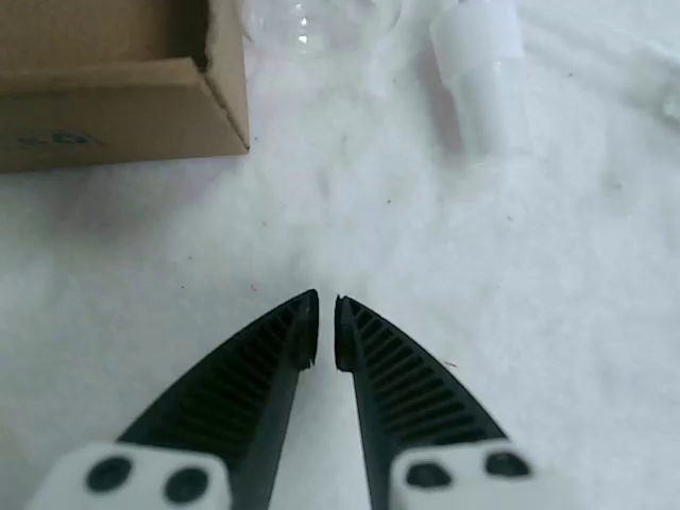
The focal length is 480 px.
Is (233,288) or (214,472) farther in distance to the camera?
(233,288)

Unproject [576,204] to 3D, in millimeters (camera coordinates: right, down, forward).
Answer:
(69, -16, 149)

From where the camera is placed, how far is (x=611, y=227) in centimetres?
14.8

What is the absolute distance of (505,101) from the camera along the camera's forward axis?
12.9 cm

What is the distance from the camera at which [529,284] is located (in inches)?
5.78

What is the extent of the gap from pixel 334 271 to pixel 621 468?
0.343 ft

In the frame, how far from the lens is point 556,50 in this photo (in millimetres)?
150

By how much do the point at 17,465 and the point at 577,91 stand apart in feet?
0.67

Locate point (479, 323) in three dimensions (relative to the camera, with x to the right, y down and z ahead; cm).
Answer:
(3.9, 2.1, 14.6)

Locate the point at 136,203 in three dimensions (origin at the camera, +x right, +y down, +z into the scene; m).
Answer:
(-0.065, -0.016, 0.144)

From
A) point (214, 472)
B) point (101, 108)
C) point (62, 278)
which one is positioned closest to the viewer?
point (214, 472)

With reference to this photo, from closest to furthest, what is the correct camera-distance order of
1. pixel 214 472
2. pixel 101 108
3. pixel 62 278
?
1. pixel 214 472
2. pixel 101 108
3. pixel 62 278

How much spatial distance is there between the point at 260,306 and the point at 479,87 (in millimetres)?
88

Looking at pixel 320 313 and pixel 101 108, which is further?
pixel 320 313

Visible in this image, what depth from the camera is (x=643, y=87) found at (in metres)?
0.15

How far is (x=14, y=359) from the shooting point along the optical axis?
0.14 m

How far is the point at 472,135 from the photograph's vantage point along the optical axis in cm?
13.5

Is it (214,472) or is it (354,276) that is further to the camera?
(354,276)

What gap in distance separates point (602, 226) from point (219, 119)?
0.382ft

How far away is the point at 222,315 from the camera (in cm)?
14.3

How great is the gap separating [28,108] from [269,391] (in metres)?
0.08

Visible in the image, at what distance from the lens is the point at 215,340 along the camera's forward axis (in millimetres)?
143

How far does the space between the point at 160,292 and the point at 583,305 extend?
128 mm
